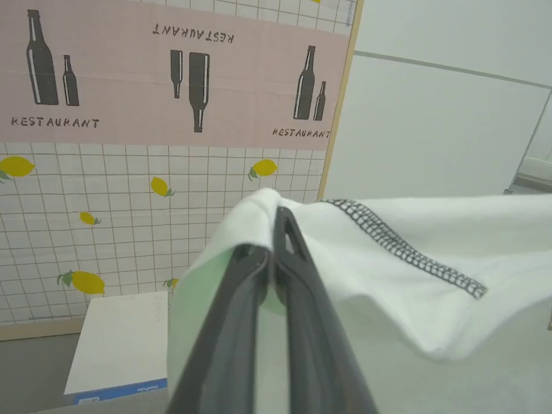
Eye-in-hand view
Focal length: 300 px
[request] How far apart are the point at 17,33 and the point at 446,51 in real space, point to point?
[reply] 112.2 cm
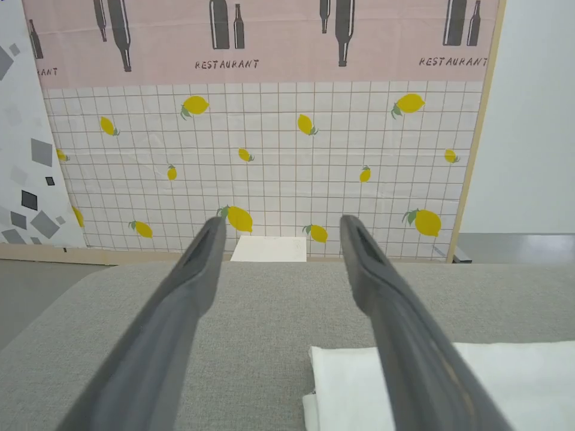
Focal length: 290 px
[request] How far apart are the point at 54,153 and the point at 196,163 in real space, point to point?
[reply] 47.7 cm
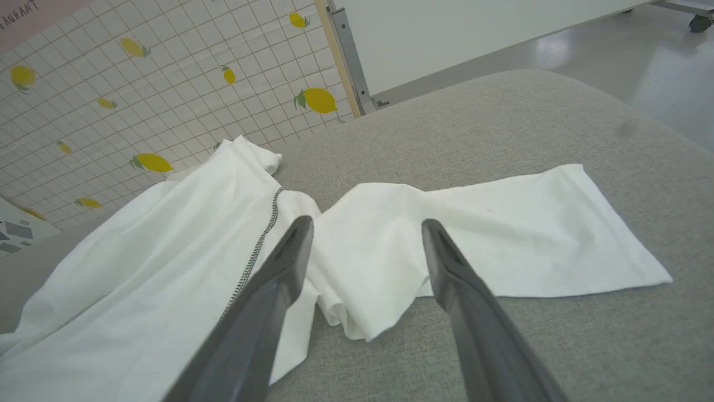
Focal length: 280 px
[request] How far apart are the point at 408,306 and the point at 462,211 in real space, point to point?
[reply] 8.2 cm
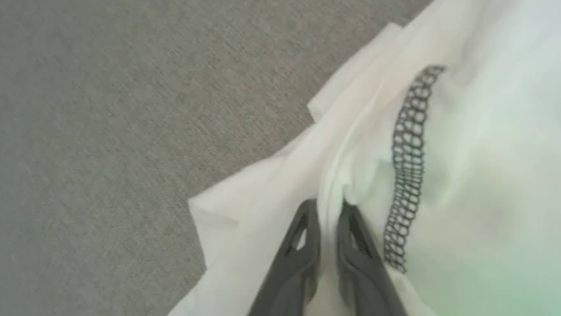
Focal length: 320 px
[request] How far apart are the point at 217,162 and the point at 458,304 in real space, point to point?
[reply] 9.8 cm
